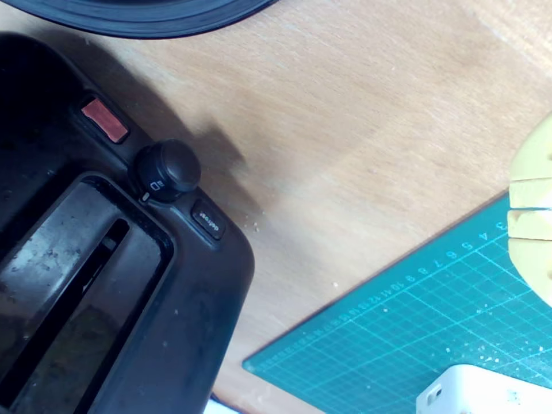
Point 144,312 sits 238 millimeters from the camera.
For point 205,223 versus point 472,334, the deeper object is point 472,334.
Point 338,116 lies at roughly 280 millimeters from the camera.
